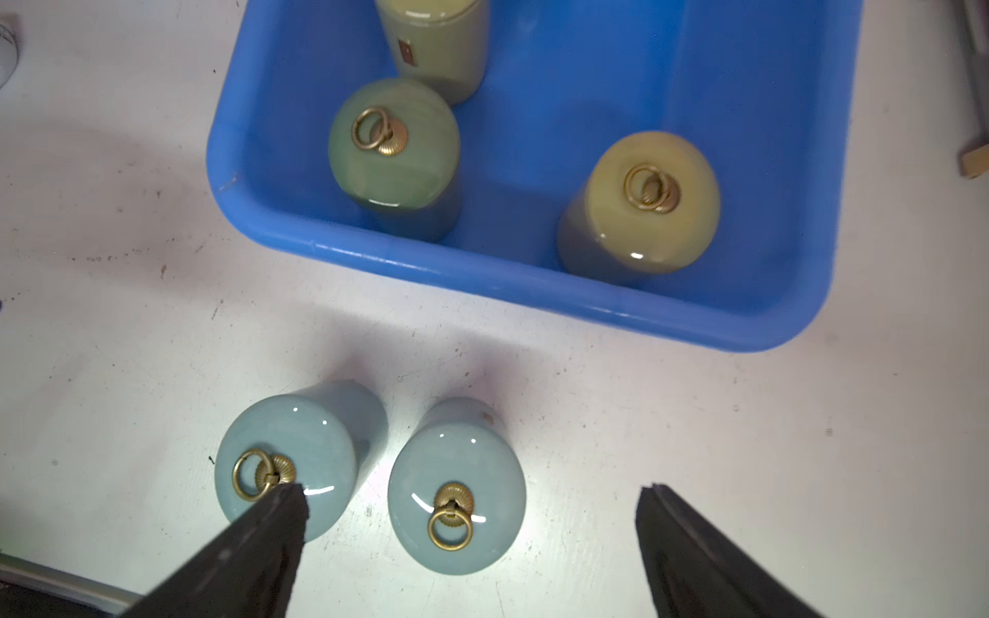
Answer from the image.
Check whether the pale blue-grey tea canister at 458,481 measures more than 30 millimetres from side to side. (Y/N)
Answer: Y
For this image, determine the depth of the pale blue-grey tea canister at 458,481.
Answer: 189 millimetres, roughly.
